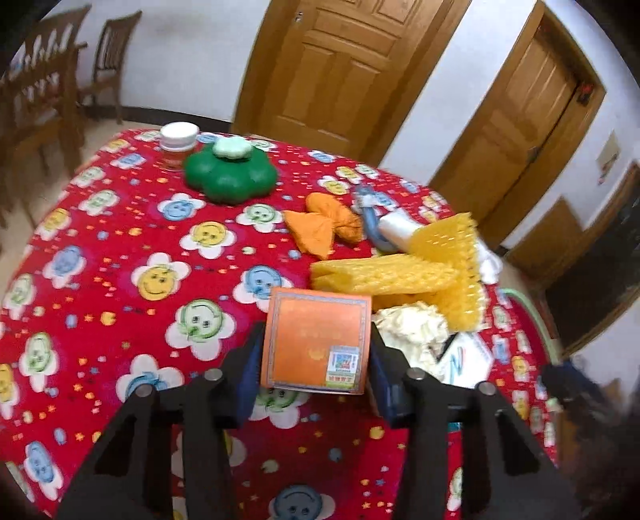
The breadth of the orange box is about 4 centimetres.
